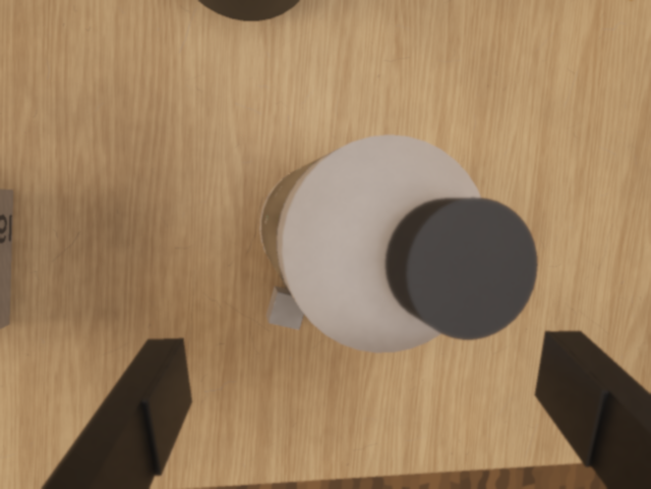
Would you say the cube at (284, 310) is behind the bottle at (427, 255), depth-wise, from the camera's view? Yes or no? -> Yes.
Find how much deeper pixel (64, 73) is than pixel (363, 347) in this image. -> 7.6 cm.
How far is the bottle at (427, 255) located from pixel (285, 394)? -> 18.9 cm.
